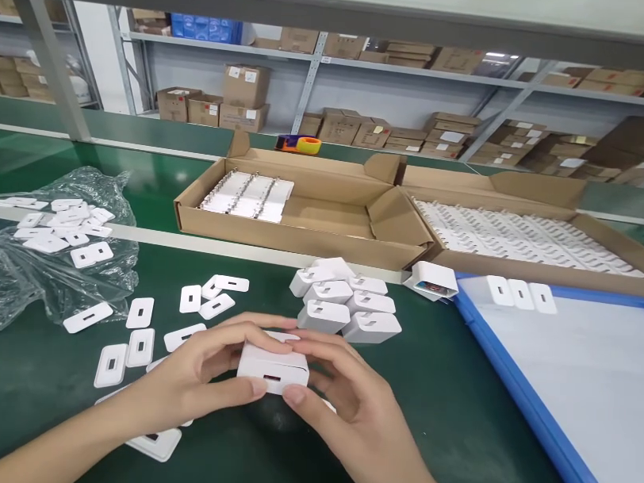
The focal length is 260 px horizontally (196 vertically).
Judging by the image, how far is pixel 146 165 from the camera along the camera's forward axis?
4282mm

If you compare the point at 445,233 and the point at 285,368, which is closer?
the point at 285,368

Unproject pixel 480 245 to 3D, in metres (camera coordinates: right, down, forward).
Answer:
(0.278, 0.006, 0.578)

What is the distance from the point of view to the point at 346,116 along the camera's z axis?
2.852 metres

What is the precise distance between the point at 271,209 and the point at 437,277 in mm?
290

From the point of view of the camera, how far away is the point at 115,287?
12.22 inches

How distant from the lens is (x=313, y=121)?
108.29 inches

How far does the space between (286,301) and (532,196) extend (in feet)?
2.589

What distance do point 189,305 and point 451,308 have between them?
0.379 metres

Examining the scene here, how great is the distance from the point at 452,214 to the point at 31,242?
0.786 meters

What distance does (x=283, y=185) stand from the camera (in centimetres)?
57.2

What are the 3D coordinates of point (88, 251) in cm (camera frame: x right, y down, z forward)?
(-35.5, 2.5, 33.5)

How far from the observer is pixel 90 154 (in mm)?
674

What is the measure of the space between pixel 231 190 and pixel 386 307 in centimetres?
37.5

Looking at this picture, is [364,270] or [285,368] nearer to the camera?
[285,368]

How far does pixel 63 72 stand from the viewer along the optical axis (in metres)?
0.461

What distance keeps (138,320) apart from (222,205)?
0.266 metres

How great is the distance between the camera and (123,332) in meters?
0.272

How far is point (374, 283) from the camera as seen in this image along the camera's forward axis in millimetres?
386

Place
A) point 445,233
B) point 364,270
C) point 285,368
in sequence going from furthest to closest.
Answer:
point 445,233 > point 364,270 > point 285,368

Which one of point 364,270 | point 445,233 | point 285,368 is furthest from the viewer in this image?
point 445,233

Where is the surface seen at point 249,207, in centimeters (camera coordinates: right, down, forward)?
(-13.4, -8.3, 47.2)
